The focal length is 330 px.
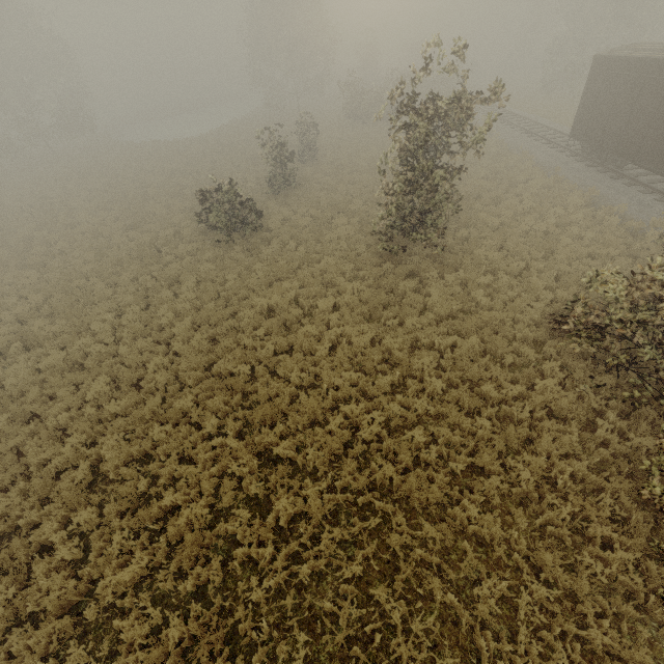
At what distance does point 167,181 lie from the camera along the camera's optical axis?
27031 mm

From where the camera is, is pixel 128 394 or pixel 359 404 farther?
pixel 128 394

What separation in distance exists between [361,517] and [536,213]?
1587cm

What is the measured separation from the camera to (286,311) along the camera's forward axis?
39.5 ft

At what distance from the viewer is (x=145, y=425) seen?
9.05m

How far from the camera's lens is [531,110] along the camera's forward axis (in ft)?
96.0

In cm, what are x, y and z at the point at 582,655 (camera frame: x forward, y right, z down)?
(519, 392, 505)

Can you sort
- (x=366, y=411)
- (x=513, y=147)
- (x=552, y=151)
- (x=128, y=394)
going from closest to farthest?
(x=366, y=411) < (x=128, y=394) < (x=552, y=151) < (x=513, y=147)

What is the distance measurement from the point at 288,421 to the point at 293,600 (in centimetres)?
373

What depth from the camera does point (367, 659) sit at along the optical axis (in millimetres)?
5418

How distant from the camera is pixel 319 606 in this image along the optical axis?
5992 millimetres

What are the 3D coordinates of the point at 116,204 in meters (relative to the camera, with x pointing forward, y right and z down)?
(23.80, -15.43, -9.11)

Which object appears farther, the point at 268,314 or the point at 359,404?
the point at 268,314

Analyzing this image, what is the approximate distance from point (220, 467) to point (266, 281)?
771 centimetres

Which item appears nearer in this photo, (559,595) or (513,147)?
(559,595)

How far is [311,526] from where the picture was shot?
6.61 m

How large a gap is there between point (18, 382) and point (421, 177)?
1501 centimetres

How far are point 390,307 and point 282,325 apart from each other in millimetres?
3953

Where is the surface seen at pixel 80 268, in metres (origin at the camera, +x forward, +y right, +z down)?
(16.67, -12.63, -3.20)

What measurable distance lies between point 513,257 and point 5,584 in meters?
17.2

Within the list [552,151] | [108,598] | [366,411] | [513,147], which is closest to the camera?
[108,598]
